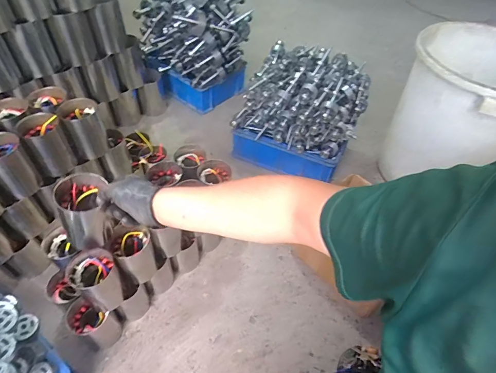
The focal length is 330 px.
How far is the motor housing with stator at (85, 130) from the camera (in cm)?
87.7
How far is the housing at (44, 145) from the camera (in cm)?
84.3
